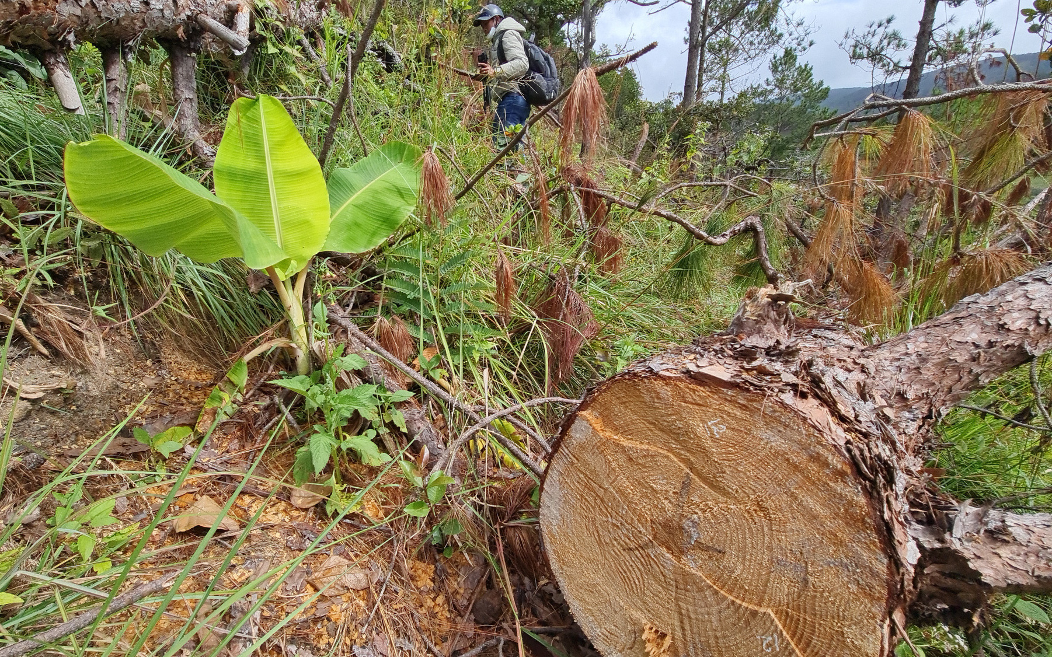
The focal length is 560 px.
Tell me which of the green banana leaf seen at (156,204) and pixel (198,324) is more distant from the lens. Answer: pixel (198,324)
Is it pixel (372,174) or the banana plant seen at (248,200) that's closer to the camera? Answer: banana plant seen at (248,200)
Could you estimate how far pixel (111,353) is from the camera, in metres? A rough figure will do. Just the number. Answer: 1.34
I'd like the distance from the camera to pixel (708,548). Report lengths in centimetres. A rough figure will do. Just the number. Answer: 89
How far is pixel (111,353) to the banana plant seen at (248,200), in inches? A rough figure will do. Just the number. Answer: 20
